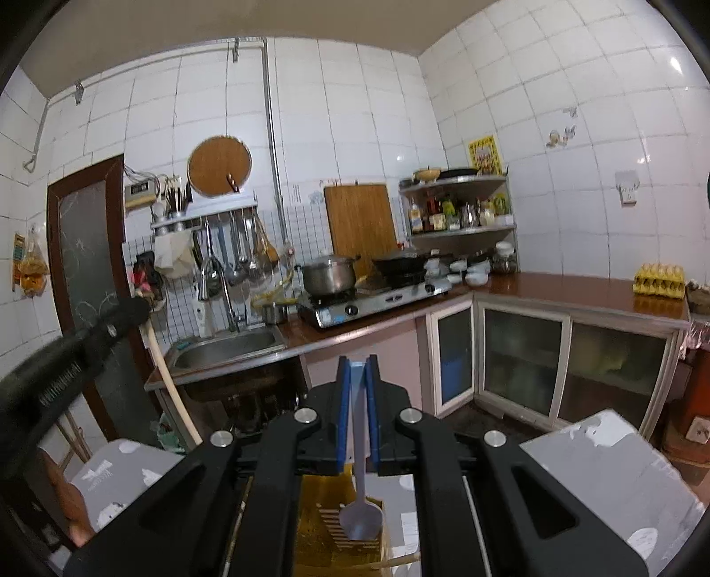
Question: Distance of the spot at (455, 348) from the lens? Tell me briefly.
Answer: Estimated at 1.33 metres.

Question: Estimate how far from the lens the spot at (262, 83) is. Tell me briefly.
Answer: Somewhere near 1.30 metres.

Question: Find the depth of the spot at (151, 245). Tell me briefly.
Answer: Depth: 1.15 metres.

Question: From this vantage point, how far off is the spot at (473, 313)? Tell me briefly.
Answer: 1.34 metres.

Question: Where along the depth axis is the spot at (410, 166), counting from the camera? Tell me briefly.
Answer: About 1.80 metres.

